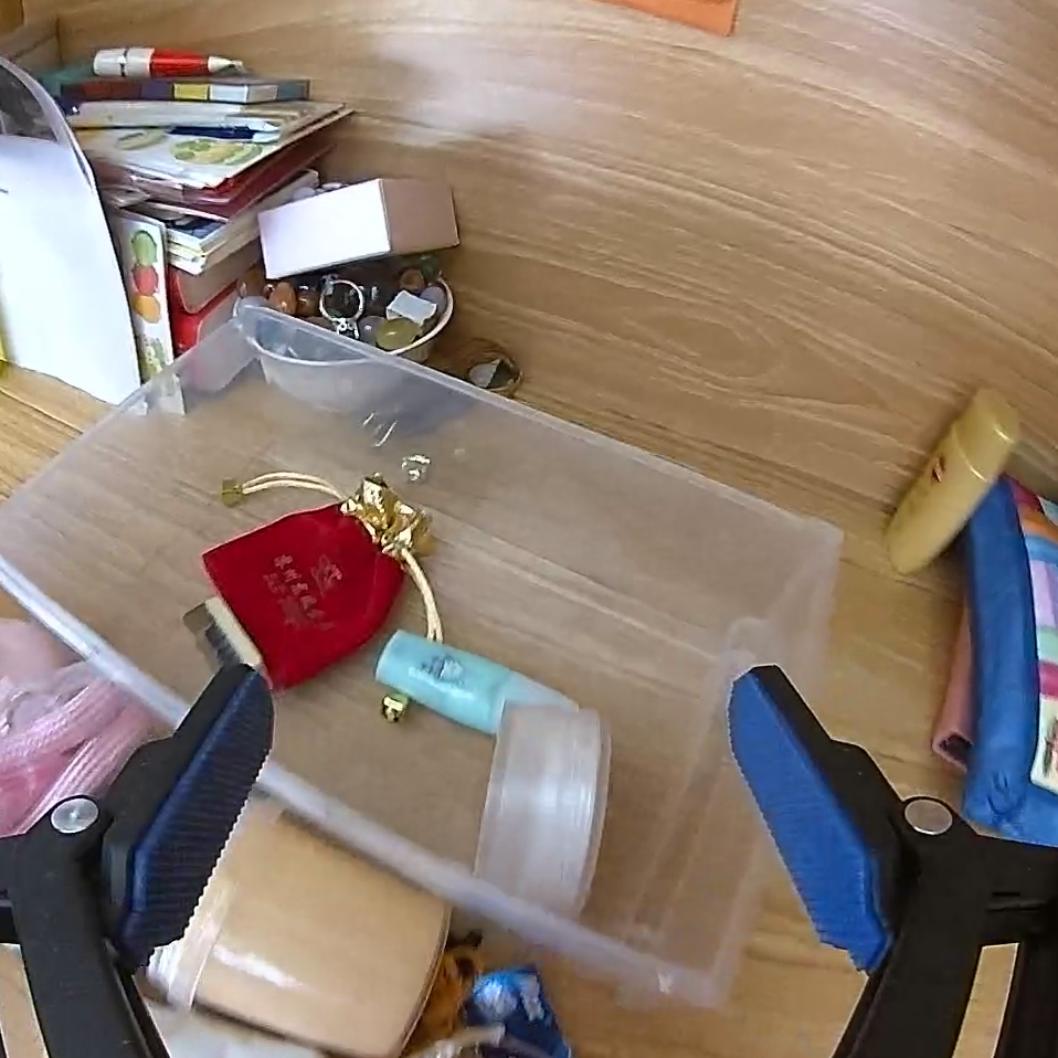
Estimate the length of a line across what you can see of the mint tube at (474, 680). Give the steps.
Actual size ≈ 2.5 cm
Edge pixels: (458, 723), (484, 657)
Apparent size = sqrt((484 - 458)^2 + (723 - 657)^2) = 71 px
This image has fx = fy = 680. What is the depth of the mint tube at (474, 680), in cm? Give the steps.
Distance from the camera = focal length * actual size / apparent size = 680 * 2.5 / 71 = 23.9 cm
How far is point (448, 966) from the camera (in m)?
0.145
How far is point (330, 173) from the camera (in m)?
0.338
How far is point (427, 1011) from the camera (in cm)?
14.0
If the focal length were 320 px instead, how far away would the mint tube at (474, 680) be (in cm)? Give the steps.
Distance from the camera = focal length * actual size / apparent size = 320 * 2.5 / 71 = 11.3 cm
